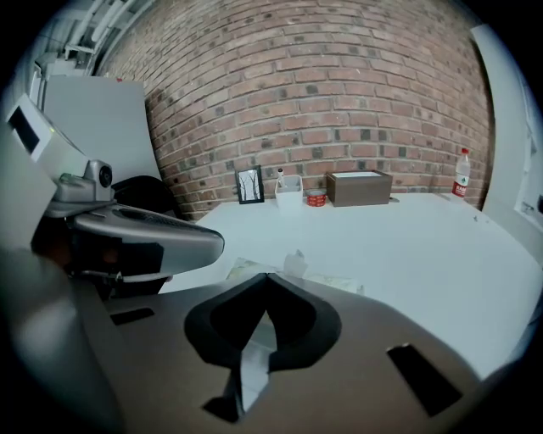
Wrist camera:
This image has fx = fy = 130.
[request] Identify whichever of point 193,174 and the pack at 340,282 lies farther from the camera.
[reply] Point 193,174.
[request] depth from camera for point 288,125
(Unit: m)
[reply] 0.409 meters.
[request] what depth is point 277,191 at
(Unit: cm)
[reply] 43.6 centimeters.
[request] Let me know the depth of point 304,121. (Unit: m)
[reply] 0.392 meters.
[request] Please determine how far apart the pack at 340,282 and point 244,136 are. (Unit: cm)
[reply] 53.3 centimeters.
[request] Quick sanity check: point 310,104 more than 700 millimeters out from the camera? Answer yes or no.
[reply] No.
